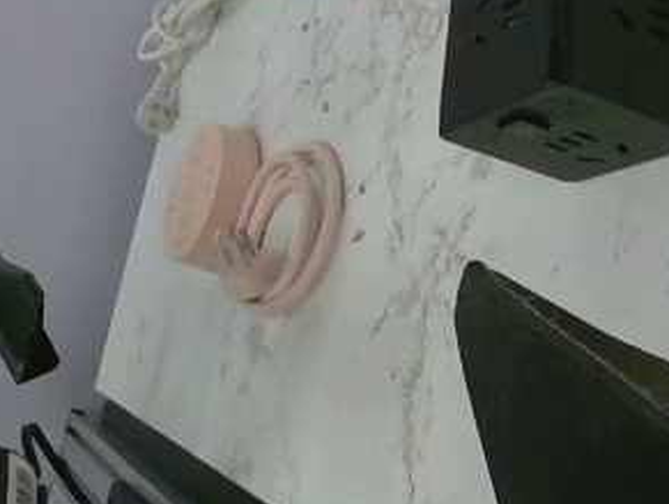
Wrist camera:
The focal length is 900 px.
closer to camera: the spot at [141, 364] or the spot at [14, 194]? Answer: The spot at [141, 364], it seems.
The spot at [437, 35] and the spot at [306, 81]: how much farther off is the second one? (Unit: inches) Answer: 4.9 inches more distance.
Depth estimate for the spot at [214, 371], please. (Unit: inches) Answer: Approximately 22.4 inches.
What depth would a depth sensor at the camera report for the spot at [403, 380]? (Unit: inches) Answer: It's about 15.4 inches away.
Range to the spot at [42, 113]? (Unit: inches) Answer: About 32.5 inches from the camera.
